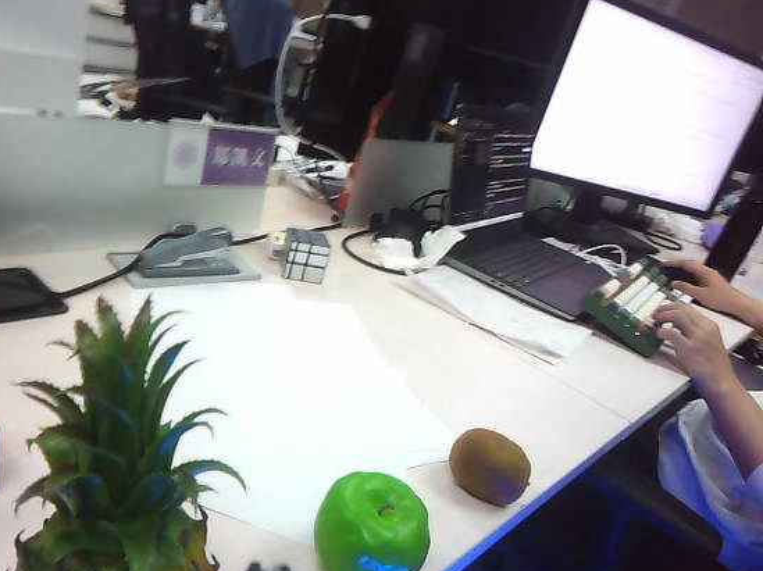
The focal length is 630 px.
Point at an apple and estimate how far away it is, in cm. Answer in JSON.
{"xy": [371, 521], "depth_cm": 41.7}
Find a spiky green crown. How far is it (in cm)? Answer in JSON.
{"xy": [116, 488], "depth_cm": 26.1}
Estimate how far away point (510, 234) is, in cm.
131.0
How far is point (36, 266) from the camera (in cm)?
74.5
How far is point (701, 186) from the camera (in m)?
1.510
